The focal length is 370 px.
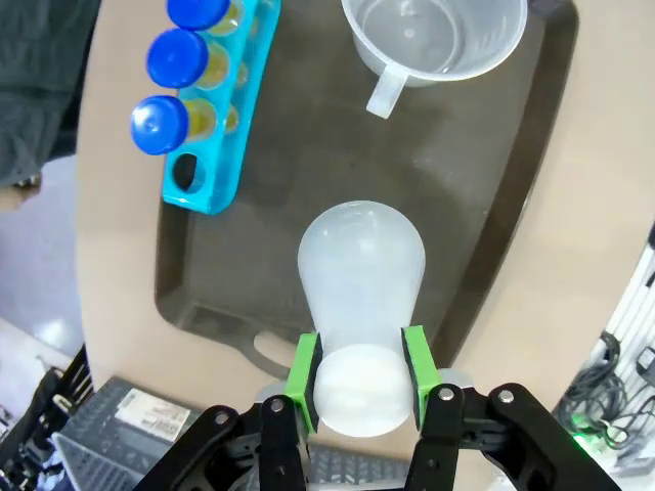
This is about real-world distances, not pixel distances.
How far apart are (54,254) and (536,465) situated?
1.93 meters

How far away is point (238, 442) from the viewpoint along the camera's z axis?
0.316ft

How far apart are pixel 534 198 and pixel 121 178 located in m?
0.38

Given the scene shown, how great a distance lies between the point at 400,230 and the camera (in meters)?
0.21

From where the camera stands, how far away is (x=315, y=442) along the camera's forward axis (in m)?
0.42

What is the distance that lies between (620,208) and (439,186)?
0.644 ft

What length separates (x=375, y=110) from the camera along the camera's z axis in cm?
18.9

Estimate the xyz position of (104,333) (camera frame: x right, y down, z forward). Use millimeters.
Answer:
(-276, 102, 391)

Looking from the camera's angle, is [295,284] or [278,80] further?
[295,284]

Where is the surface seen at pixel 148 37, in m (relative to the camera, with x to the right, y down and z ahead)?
(-0.160, -0.190, 0.264)

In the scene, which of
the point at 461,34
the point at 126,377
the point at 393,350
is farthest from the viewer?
the point at 126,377

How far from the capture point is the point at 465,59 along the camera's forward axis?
0.740 ft

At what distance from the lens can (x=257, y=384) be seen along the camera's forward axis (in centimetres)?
39.2

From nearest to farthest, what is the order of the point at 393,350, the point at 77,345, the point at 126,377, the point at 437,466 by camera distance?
1. the point at 437,466
2. the point at 393,350
3. the point at 126,377
4. the point at 77,345

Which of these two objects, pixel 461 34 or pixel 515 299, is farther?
pixel 515 299

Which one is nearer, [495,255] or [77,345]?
[495,255]

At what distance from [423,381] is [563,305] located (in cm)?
29.9

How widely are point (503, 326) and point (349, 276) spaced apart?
241mm

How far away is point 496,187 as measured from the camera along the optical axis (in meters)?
0.29

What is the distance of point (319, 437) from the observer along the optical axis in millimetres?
419

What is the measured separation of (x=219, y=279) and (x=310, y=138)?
0.16m

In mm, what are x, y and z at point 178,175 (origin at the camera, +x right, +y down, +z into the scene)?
(-110, -56, 253)

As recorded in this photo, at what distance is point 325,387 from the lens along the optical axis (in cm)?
12.2
